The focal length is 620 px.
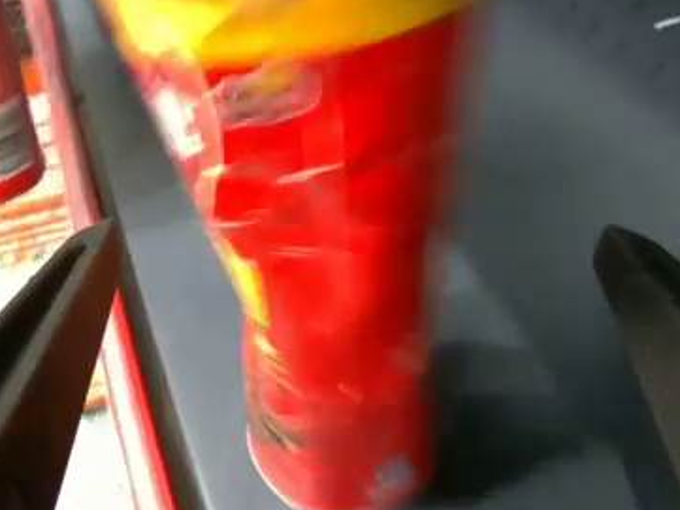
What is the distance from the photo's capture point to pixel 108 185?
0.32 meters

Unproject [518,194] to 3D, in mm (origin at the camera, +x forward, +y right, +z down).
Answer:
(305, 88, -29)

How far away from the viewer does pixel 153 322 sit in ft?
0.85

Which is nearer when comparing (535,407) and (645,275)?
(645,275)

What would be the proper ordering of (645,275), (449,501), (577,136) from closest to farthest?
(645,275)
(449,501)
(577,136)

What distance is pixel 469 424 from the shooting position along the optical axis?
0.23 m

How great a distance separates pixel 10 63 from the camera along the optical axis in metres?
0.24

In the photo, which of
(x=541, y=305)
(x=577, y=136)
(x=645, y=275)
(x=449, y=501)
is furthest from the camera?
(x=577, y=136)

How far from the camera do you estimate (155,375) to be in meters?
0.25

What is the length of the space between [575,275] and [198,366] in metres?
0.17

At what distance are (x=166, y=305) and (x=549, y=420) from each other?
0.530 feet

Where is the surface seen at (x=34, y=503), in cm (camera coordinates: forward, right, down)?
(8.5, -4.3, 3.5)

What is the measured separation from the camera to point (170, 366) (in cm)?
24.7

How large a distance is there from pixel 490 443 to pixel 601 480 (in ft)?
0.13

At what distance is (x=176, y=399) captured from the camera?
237 millimetres

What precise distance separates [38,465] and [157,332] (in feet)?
0.57

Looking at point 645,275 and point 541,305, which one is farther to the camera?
point 541,305

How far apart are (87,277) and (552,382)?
0.19 m

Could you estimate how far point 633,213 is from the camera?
29.5cm

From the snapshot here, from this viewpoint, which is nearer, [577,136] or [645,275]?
[645,275]

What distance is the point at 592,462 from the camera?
22.1 cm

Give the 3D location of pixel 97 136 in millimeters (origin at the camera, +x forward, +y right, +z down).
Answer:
(343, -136, -66)

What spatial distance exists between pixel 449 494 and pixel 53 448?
156mm
